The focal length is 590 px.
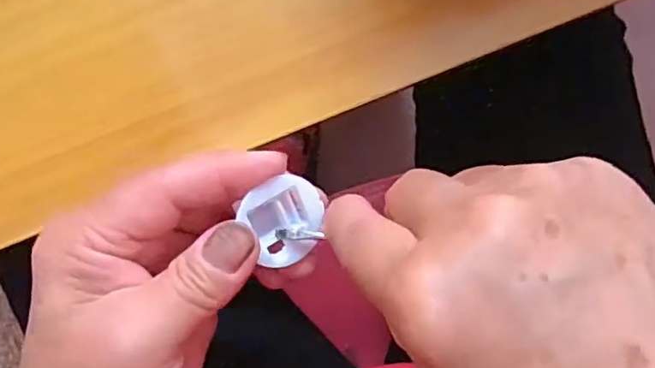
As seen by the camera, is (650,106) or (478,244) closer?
(478,244)

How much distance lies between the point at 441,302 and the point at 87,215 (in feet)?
0.378

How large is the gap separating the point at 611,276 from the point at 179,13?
0.641 ft

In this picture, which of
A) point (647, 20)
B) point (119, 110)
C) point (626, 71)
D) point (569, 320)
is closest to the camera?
point (569, 320)

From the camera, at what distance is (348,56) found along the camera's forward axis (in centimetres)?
25.9

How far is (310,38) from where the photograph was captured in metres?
0.256

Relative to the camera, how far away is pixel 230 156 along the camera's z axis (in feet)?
0.635

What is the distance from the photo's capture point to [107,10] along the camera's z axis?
0.829 ft

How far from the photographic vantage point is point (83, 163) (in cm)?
24.5

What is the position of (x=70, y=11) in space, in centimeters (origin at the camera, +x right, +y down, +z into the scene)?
(-11.1, -7.5, 25.2)

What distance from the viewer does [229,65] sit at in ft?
0.819

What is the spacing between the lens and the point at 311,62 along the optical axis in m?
0.256

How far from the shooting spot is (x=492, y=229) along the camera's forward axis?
0.143m

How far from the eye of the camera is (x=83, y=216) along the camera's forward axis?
18.4cm

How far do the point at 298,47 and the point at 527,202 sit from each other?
0.459ft

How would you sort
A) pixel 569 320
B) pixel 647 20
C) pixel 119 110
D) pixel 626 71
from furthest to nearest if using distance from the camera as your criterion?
pixel 647 20
pixel 626 71
pixel 119 110
pixel 569 320

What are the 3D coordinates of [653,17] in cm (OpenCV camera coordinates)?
(41.0, -20.9, 78.9)

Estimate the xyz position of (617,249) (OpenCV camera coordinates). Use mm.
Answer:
(70, 16, 146)

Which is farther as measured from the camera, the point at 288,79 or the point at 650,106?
the point at 650,106

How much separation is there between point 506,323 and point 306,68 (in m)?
0.154

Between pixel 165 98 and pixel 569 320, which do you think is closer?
pixel 569 320

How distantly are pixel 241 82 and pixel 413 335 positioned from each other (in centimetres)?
14.7

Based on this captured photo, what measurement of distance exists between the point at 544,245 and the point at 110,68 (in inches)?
7.61
